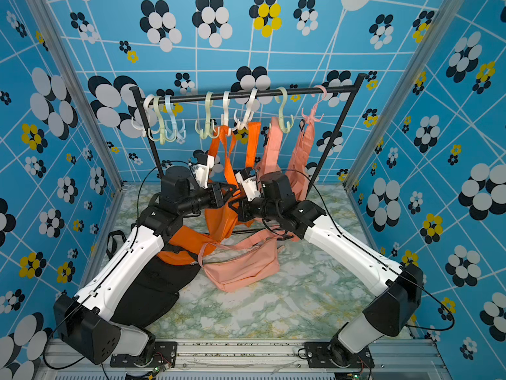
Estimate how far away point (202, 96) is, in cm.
64.4
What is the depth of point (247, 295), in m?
0.879
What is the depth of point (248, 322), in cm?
81.7
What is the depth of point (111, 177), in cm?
120.4
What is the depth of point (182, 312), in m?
0.840
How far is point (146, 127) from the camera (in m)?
0.697
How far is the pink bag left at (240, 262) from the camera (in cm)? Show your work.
True span ~ 28.7 cm
Opposite edges: (202, 270), (278, 254)
Span in the image = sqrt((278 - 202)**2 + (270 - 254)**2) = 78 px
Focal length ~ 240 px
Depth = focal length * true span / span in the image = 240 * 28.7 / 78 = 88.3 cm
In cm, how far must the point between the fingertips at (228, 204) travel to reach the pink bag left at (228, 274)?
27.7
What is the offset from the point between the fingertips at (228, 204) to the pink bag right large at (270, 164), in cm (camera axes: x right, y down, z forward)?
13.6, -13.3, 2.4
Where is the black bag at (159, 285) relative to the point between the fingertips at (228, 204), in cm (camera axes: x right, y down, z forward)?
-24.8, 29.5, 11.9
